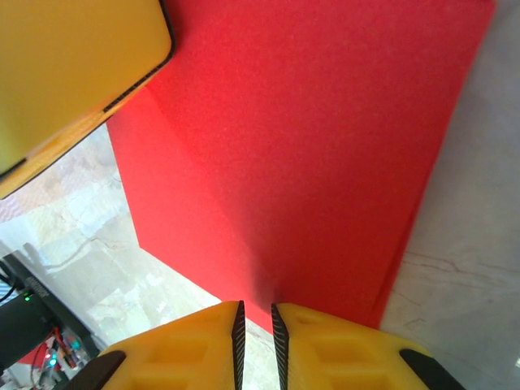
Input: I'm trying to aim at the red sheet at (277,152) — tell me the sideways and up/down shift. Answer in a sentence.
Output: The move is 0.3 centimeters right and 5.2 centimeters up.
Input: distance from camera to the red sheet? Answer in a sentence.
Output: It's roughly 6.5 centimeters from the lens.
